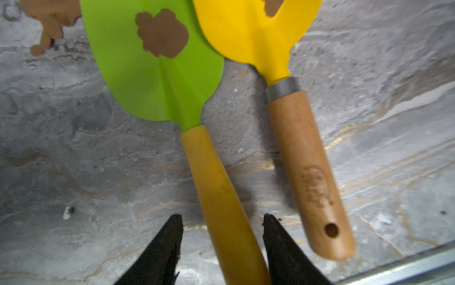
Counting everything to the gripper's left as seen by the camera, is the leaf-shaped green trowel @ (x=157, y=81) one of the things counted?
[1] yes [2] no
1
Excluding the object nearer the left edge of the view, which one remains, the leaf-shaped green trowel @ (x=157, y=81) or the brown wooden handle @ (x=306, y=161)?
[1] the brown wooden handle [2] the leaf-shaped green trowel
1
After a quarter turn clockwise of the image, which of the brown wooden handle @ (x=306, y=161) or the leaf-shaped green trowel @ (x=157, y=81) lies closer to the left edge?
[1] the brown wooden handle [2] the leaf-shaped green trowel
1
